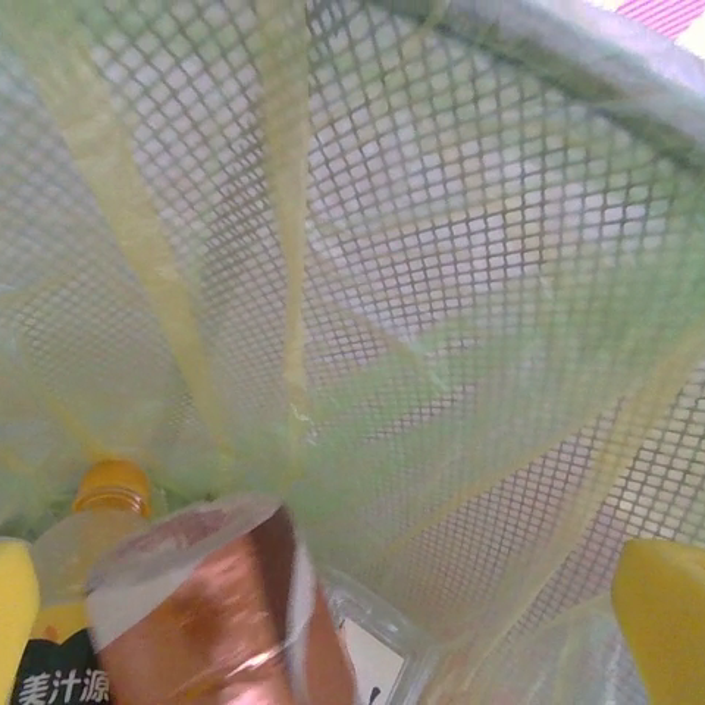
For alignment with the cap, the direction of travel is left.
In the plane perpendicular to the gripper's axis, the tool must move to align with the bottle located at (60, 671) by 73 mm to the left and 79 mm down.
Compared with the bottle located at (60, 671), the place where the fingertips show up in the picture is higher.
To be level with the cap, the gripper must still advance 119 mm.
